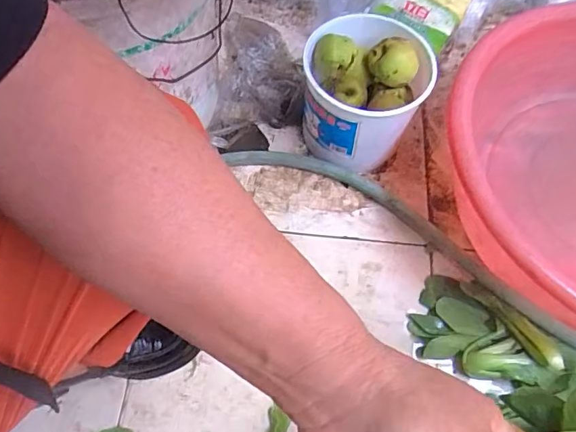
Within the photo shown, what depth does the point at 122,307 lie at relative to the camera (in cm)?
33.8

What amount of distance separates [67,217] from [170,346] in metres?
0.431

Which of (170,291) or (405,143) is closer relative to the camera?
(170,291)

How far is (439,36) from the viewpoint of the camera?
83.2 centimetres

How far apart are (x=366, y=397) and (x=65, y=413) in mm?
529

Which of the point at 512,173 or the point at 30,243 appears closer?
the point at 30,243

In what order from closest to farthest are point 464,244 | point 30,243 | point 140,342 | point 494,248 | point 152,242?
1. point 152,242
2. point 30,243
3. point 140,342
4. point 494,248
5. point 464,244

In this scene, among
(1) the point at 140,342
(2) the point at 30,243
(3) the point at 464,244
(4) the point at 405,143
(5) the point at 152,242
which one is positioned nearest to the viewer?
(5) the point at 152,242

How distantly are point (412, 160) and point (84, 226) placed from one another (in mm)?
660

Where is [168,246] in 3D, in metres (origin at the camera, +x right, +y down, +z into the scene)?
(-0.049, 0.012, 0.193)

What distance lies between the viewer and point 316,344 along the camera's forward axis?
0.655ft

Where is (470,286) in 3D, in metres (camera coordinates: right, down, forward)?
(0.257, 0.099, 0.668)

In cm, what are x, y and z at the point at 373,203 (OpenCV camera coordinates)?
(13.6, -2.0, 75.0)

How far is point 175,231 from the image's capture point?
0.195 meters

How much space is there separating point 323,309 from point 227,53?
0.784 m

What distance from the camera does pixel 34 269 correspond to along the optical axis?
268mm

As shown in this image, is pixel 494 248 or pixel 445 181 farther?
pixel 445 181

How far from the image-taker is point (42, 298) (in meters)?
0.280

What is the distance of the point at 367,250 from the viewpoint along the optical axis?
0.719m

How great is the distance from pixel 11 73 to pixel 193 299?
113mm

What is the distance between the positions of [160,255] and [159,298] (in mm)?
24

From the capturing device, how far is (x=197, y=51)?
2.090 feet

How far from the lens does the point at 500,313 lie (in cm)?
64.1
